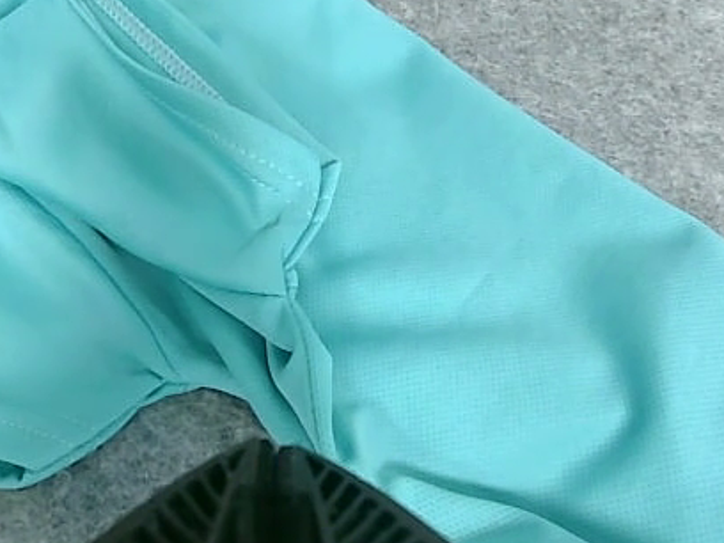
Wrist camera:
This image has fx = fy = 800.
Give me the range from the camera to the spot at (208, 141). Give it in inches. 9.2 in
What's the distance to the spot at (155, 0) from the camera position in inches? 9.9 in
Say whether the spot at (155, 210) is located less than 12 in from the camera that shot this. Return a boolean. true
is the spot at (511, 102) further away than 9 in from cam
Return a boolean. true
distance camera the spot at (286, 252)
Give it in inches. 8.9 in
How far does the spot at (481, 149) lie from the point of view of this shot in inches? 10.3 in
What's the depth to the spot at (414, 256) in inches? 9.4 in
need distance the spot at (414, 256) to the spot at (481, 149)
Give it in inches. 1.8 in
